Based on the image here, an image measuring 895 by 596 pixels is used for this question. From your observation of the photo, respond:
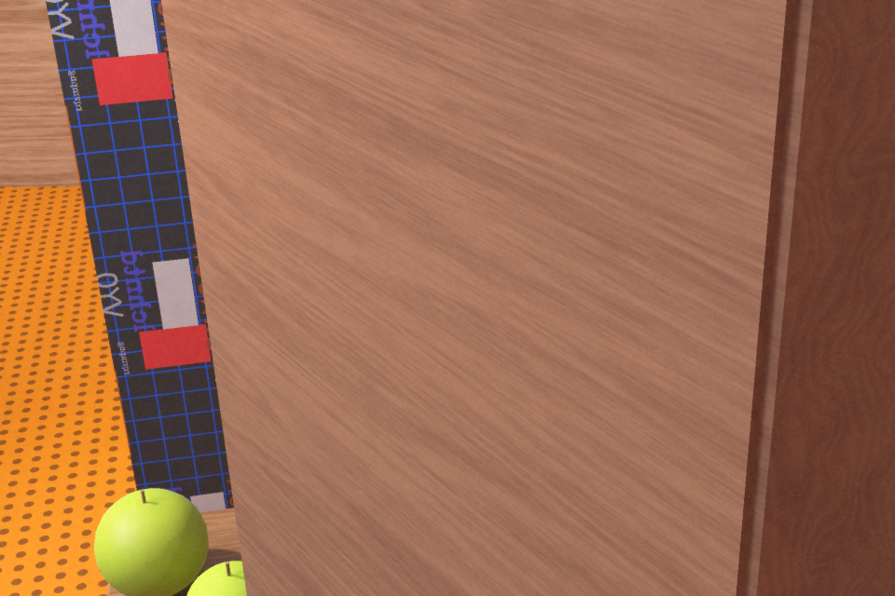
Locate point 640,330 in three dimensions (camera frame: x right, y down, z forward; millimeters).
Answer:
(58, 10, 404)

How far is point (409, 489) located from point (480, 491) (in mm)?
61

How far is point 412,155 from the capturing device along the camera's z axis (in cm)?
48.4

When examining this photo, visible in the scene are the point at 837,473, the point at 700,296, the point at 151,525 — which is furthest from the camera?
the point at 151,525

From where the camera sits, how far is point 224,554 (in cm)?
97.1

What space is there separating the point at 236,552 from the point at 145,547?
0.318 ft

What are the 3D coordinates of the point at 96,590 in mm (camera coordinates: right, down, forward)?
(-530, 442, 2011)

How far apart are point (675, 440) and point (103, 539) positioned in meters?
0.593

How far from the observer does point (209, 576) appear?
0.861 meters

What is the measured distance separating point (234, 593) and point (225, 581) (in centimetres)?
1.2

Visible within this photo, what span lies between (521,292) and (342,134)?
116mm

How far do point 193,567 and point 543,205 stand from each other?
0.569 metres

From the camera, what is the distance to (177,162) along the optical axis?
114.4 centimetres

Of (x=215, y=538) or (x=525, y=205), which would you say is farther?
(x=215, y=538)

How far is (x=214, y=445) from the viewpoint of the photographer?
128.5 cm

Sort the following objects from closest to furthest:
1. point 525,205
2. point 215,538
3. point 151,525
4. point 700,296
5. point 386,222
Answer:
point 700,296, point 525,205, point 386,222, point 151,525, point 215,538

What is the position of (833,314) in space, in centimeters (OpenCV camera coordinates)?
(10.7, 0.5, 37.0)

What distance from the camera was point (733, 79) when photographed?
1.115 ft

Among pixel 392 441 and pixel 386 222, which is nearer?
pixel 386 222

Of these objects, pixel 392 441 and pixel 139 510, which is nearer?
pixel 392 441

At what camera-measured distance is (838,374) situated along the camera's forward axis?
0.383 meters

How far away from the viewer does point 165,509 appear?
0.907m

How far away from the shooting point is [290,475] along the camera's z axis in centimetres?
68.6
